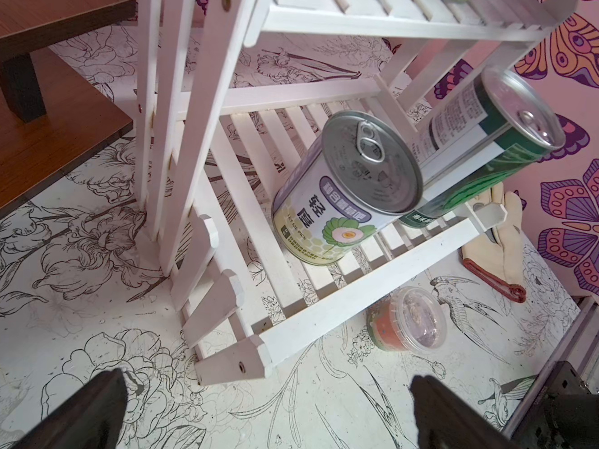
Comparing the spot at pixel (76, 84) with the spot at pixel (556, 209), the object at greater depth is the spot at pixel (556, 209).
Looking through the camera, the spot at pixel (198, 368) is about 10.9 inches away.
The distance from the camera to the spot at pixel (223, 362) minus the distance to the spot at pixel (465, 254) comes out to -12.8 inches.
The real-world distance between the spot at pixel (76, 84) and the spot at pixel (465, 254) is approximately 23.9 inches.
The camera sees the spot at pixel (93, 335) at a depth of 10.3 inches.
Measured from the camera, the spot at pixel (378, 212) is 7.1 inches away.
